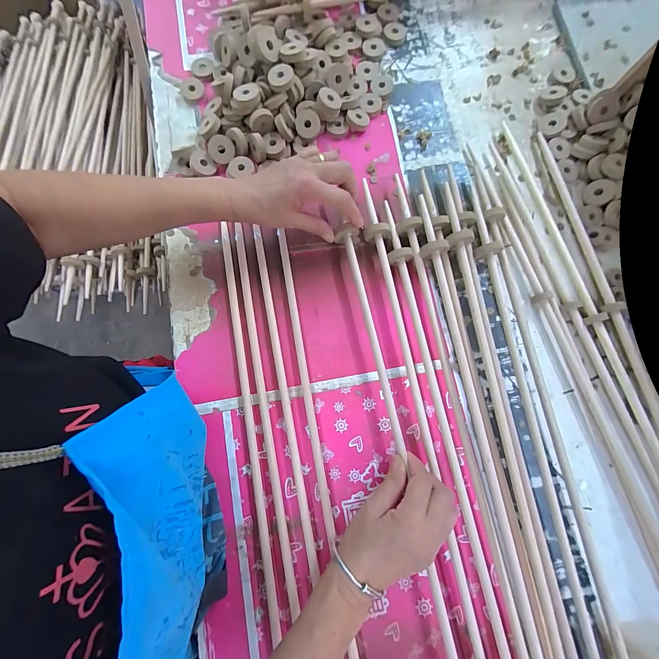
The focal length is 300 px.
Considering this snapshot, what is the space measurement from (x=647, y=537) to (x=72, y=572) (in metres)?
0.562

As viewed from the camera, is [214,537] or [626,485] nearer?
[214,537]

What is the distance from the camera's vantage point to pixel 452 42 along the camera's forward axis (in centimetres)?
47.2

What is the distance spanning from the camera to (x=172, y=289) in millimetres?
398

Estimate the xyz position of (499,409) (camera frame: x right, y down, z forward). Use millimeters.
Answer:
(216, 101, 376)

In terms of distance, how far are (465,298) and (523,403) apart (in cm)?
15.3

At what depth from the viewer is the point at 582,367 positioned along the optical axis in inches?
15.13

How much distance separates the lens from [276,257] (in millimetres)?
406

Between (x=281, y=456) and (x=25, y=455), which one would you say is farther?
(x=281, y=456)

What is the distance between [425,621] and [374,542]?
0.479ft

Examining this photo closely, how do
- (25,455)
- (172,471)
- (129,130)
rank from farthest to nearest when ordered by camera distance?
(129,130)
(172,471)
(25,455)

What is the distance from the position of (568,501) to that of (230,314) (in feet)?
1.571

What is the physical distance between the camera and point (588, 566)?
341 millimetres

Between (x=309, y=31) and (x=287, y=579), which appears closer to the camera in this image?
(x=287, y=579)

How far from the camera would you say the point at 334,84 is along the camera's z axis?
1.396 ft

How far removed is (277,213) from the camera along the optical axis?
0.338 meters

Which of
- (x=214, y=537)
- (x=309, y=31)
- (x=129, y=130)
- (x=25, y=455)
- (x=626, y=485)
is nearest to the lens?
(x=25, y=455)

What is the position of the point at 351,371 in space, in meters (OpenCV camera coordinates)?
(0.029, 0.054, 0.383)

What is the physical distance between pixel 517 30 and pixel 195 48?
0.517 meters

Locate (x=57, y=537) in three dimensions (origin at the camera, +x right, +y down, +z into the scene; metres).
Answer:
(-0.148, 0.113, 0.161)

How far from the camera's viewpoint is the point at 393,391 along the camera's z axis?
1.244 feet

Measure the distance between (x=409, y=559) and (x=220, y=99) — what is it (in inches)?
24.18

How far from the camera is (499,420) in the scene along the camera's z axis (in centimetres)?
37.4
